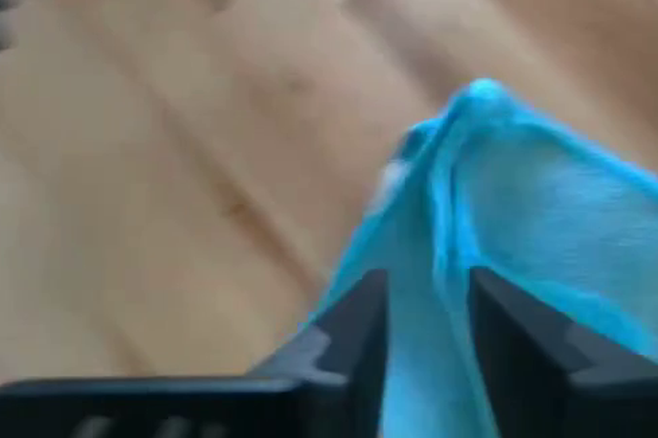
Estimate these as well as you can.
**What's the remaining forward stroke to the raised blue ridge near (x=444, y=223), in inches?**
Approximately 2.2 in.

